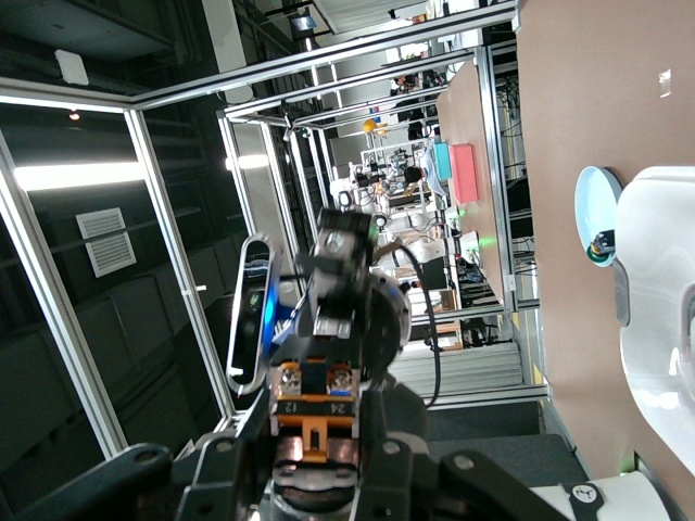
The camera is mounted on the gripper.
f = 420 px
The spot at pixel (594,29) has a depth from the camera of 72 cm.
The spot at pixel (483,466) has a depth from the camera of 11 cm.
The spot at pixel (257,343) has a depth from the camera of 28 cm.
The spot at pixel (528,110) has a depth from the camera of 119 cm.
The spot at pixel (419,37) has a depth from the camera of 111 cm.
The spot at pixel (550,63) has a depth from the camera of 96 cm.
